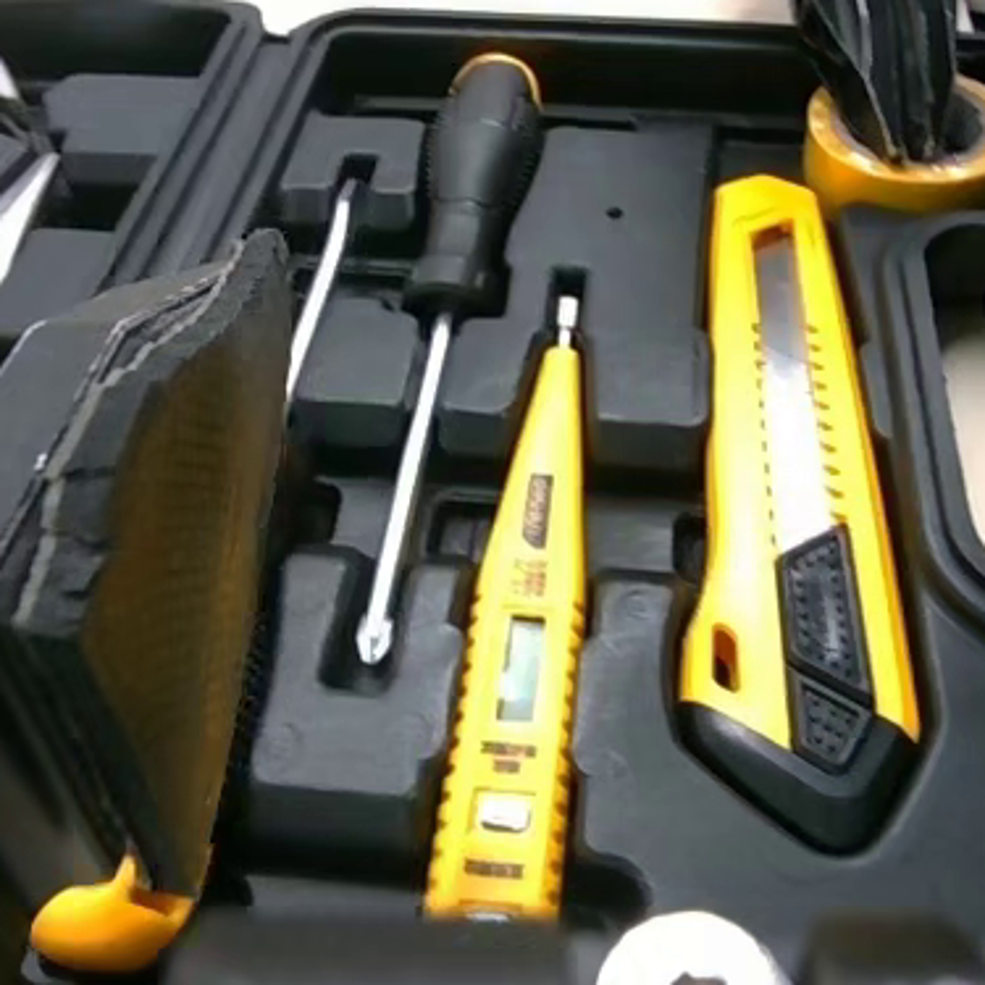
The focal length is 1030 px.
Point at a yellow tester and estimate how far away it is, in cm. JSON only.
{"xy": [500, 844], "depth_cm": 14.6}
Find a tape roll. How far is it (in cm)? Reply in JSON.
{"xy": [844, 174], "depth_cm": 23.0}
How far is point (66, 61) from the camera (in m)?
0.270
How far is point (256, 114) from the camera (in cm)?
24.2
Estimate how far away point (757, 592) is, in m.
0.168
